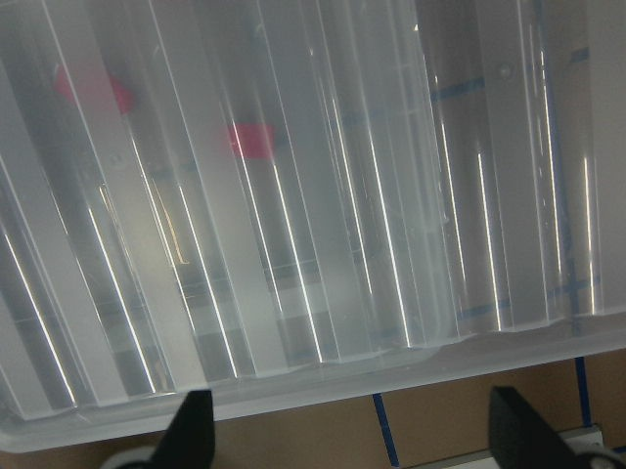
Work out whether the surface at (171, 426) or the surface at (361, 434) is the more distant one.
[A] the surface at (361, 434) [B] the surface at (171, 426)

A

For this image, is the camera closer to the surface at (337, 444) or not, when compared with the surface at (268, 143)?
[A] Yes [B] No

B

Work out how far the surface at (375, 406) is from the camera's viewpoint.
[A] 250 mm [B] 796 mm [C] 368 mm [D] 541 mm

D

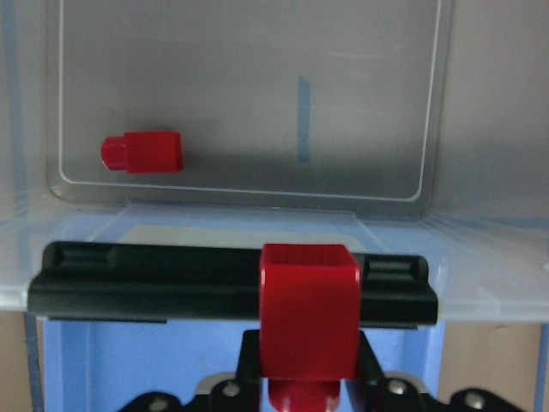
Work out whether the surface at (15, 282) or the surface at (446, 166) is the more distant one.
[A] the surface at (446, 166) [B] the surface at (15, 282)

A

Work out how far the surface at (184, 116) is from the camera's viewpoint.
[A] 598 mm [B] 326 mm [C] 1095 mm [D] 178 mm

B

